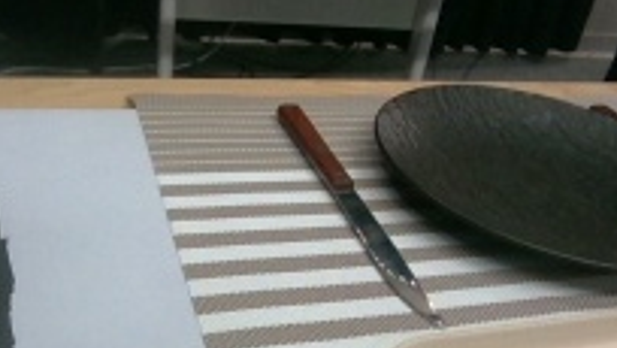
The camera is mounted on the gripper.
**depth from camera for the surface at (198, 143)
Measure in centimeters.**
About 39.8 centimeters

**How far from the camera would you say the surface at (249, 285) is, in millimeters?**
About 291 millimeters

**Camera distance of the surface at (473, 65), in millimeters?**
About 2535 millimeters

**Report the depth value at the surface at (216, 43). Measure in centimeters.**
About 221.6 centimeters

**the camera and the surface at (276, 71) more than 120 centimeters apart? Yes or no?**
Yes

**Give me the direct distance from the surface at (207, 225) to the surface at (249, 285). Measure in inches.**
About 1.9 inches

